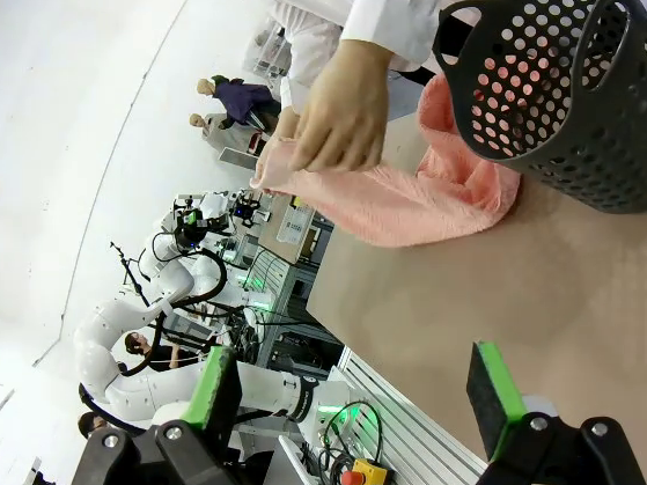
- Please verify whether the lens is less than 16 ft from the spot at pixel (51, 68).
- yes
- What's the range from the camera to the spot at pixel (631, 354)?
- roughly 1.1 ft
- If I'm looking through this camera, how far away is the spot at pixel (42, 353)?
- roughly 11.1 ft
- I need to know if the spot at pixel (162, 78) is closer than 20 ft to the camera.
- yes
